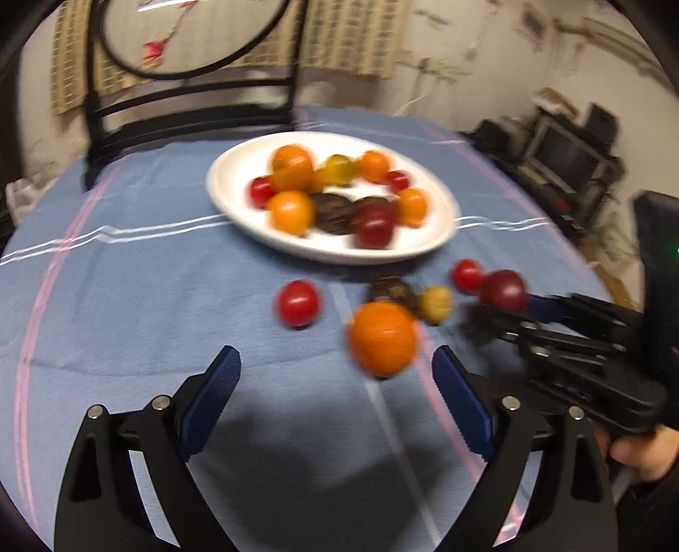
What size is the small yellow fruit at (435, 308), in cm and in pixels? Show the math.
True span ≈ 2.8 cm
Opposite edges: (435, 285), (435, 324)
Apparent span = 324 − 285 = 39 px
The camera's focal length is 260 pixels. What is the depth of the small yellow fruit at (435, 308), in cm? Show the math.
Distance = focal length × true span ÷ apparent span = 260 × 2.8 ÷ 39 = 18.7 cm
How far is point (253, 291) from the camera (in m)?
0.179
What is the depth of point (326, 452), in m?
0.118
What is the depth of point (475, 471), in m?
0.112
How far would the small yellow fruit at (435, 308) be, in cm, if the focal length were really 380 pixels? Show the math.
Distance = focal length × true span ÷ apparent span = 380 × 2.8 ÷ 39 = 27.3 cm
